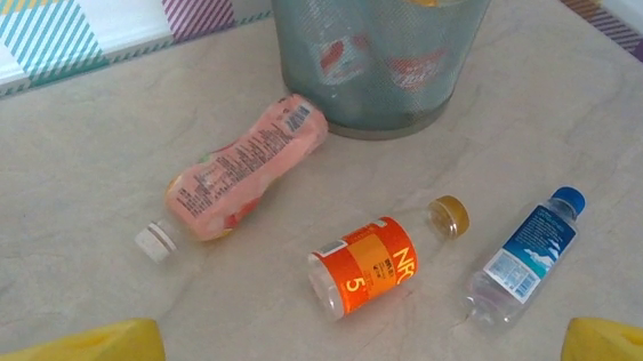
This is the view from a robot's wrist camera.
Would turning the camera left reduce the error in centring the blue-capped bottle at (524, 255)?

no

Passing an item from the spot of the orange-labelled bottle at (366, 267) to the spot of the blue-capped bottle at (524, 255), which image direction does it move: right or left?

right

